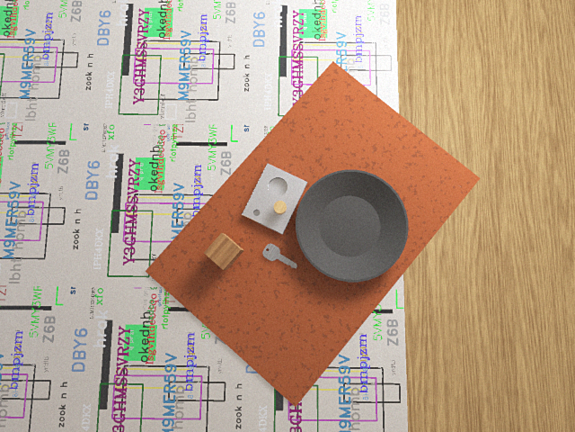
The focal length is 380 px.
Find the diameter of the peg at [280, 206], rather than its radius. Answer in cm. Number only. 1.7
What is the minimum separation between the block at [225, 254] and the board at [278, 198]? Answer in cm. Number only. 3.5
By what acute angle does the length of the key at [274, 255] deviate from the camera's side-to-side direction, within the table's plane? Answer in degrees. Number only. 31
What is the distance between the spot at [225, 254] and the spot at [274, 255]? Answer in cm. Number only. 7.1
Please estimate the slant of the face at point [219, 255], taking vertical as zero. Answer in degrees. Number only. 90
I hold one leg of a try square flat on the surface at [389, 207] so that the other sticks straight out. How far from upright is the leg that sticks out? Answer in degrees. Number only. 32
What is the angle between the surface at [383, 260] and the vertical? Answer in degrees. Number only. 58
